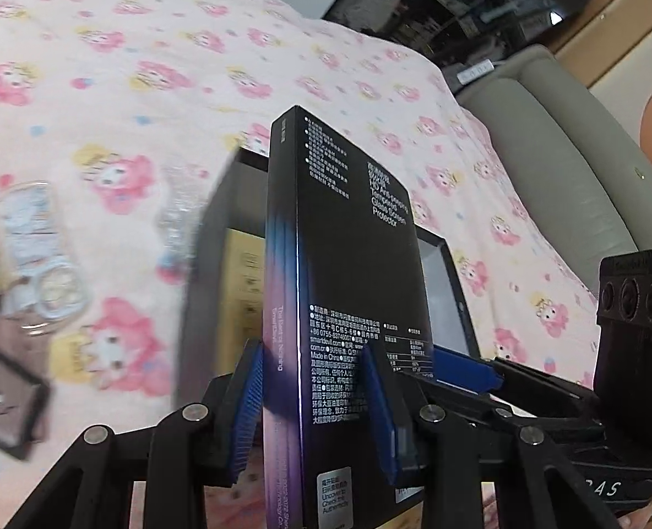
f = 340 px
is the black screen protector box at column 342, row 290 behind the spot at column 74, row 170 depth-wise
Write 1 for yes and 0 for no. 0
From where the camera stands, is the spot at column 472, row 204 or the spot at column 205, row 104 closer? the spot at column 205, row 104
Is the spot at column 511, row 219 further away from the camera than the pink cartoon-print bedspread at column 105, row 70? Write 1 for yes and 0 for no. 1
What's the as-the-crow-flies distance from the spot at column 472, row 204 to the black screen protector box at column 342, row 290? around 68.8 cm
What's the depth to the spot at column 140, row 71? around 38.9 cm
